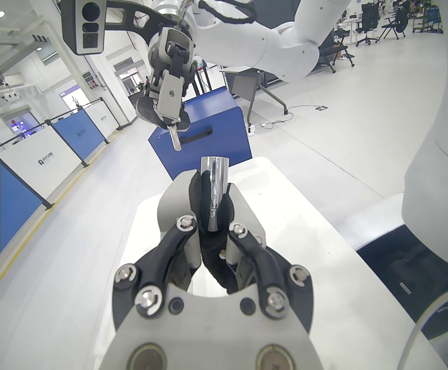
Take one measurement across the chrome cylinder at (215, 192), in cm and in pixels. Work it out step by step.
Real size ≈ 5.3 cm
Edge pixels: (215, 156), (215, 231)
Size in the image = 231 − 156 = 75 px
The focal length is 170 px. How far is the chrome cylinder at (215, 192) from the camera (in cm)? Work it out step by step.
Depth = focal length × real size / size in the image = 170 × 5.3 / 75 = 12.0 cm
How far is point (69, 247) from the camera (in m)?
1.680
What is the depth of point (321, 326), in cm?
25.7
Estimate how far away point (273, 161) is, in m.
1.679
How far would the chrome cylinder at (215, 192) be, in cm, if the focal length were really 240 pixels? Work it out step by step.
Depth = focal length × real size / size in the image = 240 × 5.3 / 75 = 17.0 cm
